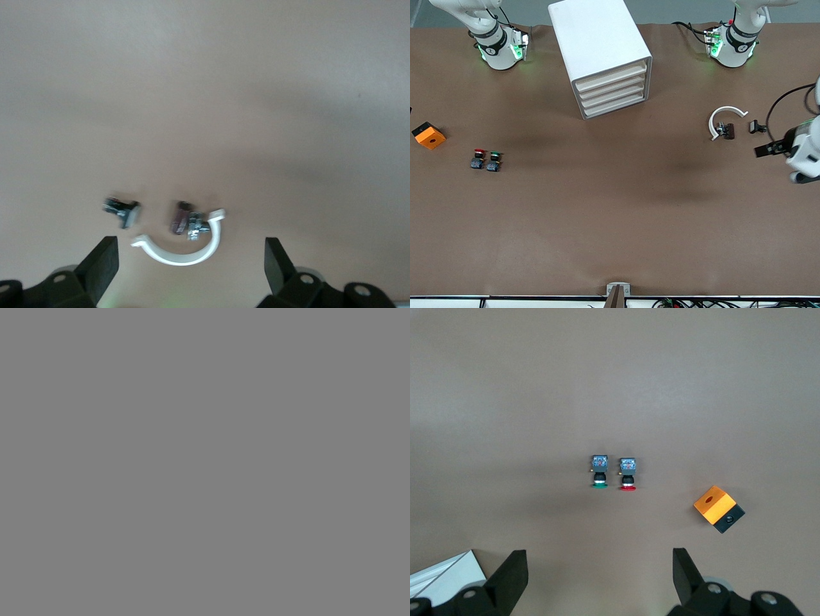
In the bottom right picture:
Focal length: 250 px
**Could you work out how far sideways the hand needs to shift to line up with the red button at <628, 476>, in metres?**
0.044 metres to the right

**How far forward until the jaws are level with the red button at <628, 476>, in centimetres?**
roughly 42.7 centimetres

